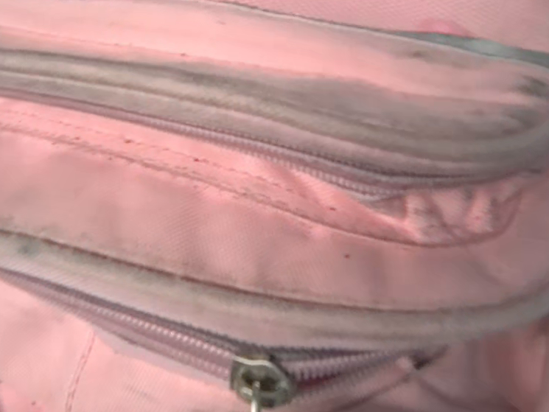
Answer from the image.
The distance between the lens and the metal zipper slider near [260, 380] is 0.109 metres.
The real-world distance between the spot at [259, 402] and the metal zipper slider near [260, 380] is approximately 0.004 metres.
The camera is separated from the spot at [68, 78] by 0.140 metres.
The spot at [220, 246] appears at a camera distance of 0.120 metres.
The image puts the spot at [259, 402] at a depth of 0.106 metres.
